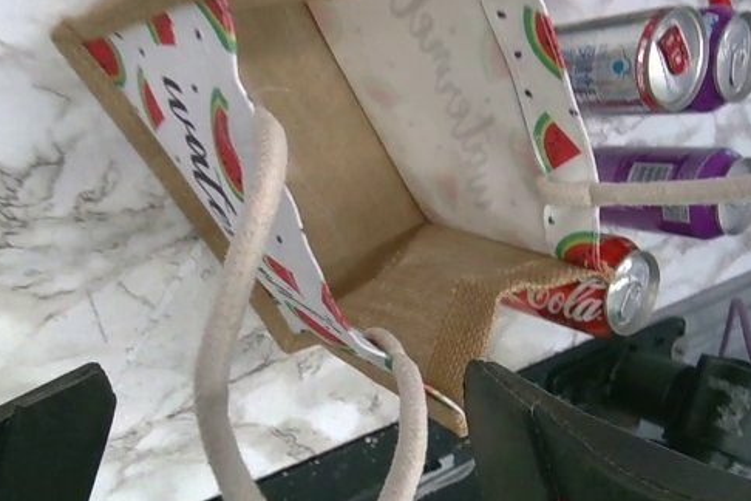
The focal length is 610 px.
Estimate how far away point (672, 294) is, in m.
0.61
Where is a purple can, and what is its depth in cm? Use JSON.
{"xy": [734, 34], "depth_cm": 36.5}
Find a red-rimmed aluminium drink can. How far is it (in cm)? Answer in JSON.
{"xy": [638, 62], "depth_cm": 30.4}
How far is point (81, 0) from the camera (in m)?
0.29
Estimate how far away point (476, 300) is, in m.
0.28
